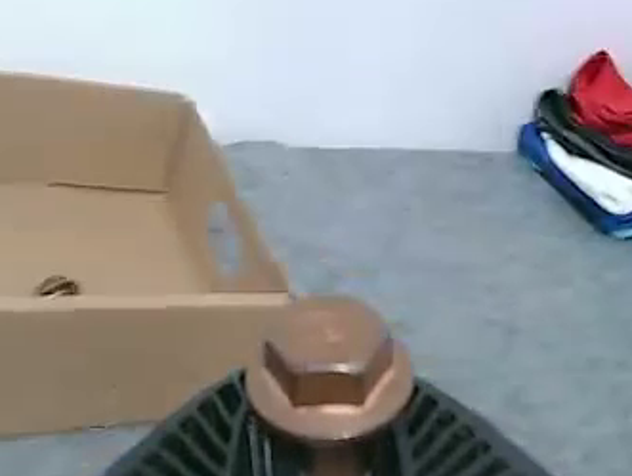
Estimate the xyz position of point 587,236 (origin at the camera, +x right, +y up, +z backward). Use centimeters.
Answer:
(19.3, 0.1, -60.9)

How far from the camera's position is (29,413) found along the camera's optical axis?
1.077 ft

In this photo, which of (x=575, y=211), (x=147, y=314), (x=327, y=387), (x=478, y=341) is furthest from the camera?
(x=575, y=211)

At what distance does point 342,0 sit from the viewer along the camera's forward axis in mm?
604

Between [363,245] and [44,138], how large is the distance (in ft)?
0.61

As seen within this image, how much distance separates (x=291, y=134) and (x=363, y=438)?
1.816 ft

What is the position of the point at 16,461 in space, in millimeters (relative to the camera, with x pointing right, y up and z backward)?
(-105, -78, -314)

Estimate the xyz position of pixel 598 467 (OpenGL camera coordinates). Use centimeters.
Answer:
(14.0, -11.4, -42.7)

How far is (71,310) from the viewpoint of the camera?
31.8cm

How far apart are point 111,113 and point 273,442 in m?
0.40

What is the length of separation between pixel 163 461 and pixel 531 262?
470mm

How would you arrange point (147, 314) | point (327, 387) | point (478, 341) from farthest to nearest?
point (478, 341) > point (147, 314) > point (327, 387)

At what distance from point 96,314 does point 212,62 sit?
309 millimetres

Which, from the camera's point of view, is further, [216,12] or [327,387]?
[216,12]

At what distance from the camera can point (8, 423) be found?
33.0cm

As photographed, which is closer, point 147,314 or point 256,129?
point 147,314

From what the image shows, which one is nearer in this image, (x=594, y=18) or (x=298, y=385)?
(x=298, y=385)

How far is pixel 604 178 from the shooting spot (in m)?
0.66

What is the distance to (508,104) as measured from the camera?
721 millimetres

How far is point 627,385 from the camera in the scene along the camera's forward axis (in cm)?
49.2

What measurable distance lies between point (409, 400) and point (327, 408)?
12 mm

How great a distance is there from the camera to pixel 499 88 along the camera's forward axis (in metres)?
0.71

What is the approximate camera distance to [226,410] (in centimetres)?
11.6
